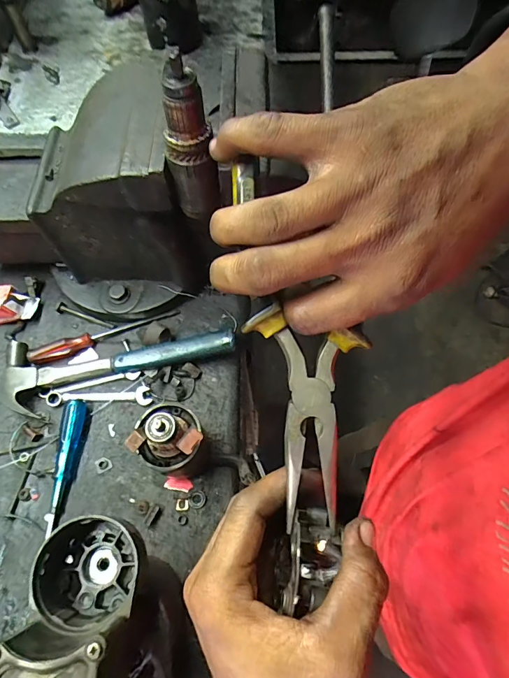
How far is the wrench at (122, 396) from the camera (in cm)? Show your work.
Edge pixels: (45, 396), (151, 396)
Physical size across the view ≈ 15.1 cm
Apparent size = 151 − 45 = 106 px
Focal length ≈ 390 px
Distance from the camera = focal length × physical size ÷ apparent size = 390 × 15.1 ÷ 106 = 55.6 cm
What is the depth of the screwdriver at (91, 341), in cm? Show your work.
Edge pixels: (28, 361), (178, 311)
Physical size across the view ≈ 23.9 cm
Apparent size = √((178 − 28)² + (361 − 311)²) = 158 px
Distance from the camera = focal length × physical size ÷ apparent size = 390 × 23.9 ÷ 158 = 59.0 cm
